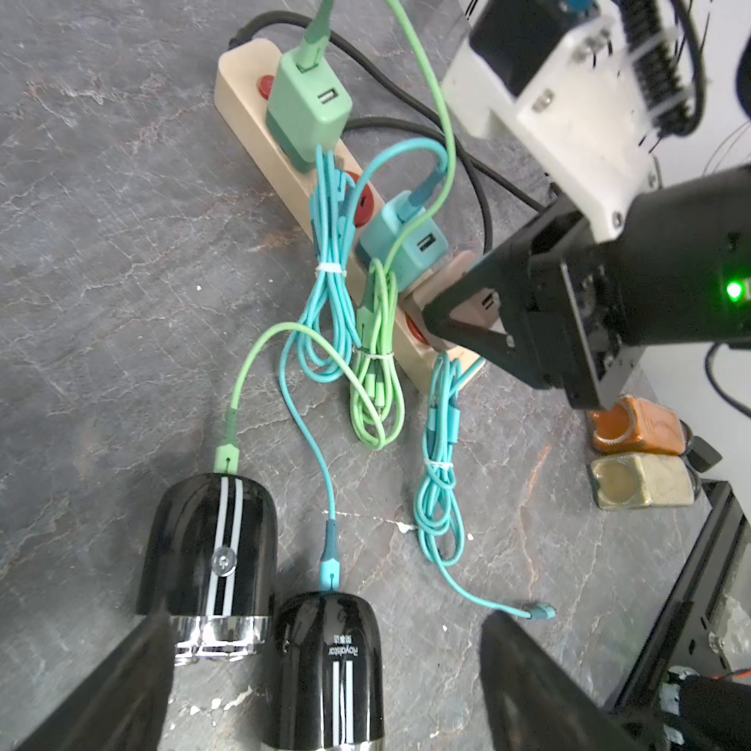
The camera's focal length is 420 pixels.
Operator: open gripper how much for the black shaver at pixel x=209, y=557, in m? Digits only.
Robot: 0.053
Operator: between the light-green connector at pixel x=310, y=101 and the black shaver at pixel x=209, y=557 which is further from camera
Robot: light-green connector
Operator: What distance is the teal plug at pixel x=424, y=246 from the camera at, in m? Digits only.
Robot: 0.234
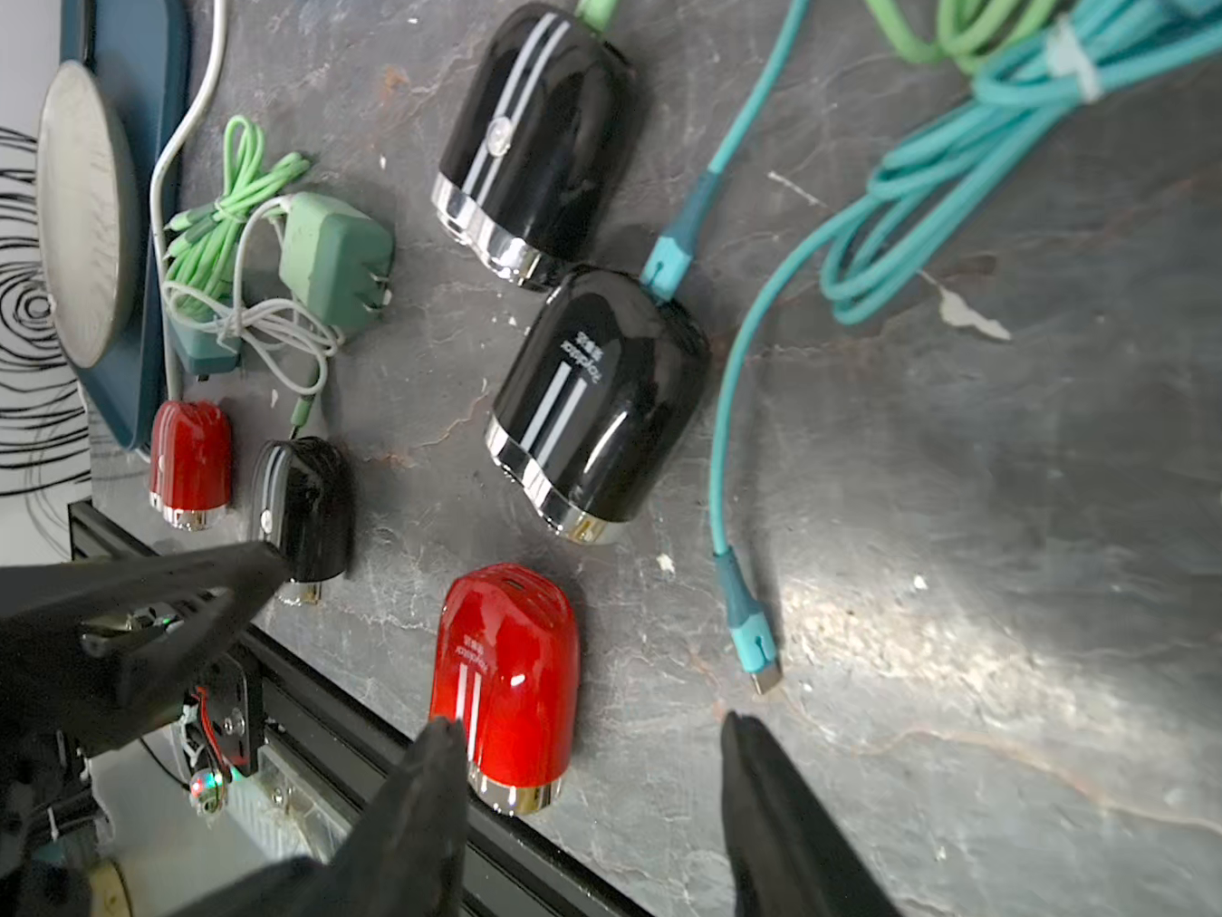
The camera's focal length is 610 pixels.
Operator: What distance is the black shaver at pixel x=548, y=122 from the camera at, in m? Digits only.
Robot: 0.167
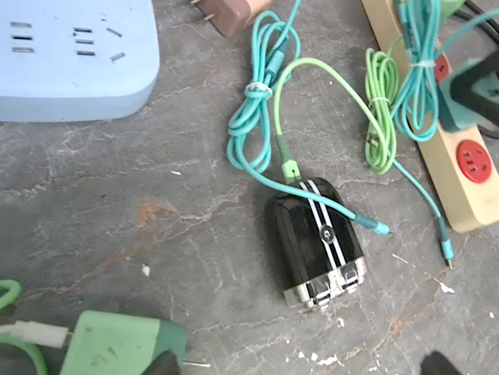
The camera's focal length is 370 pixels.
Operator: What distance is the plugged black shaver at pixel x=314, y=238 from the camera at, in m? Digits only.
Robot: 0.213
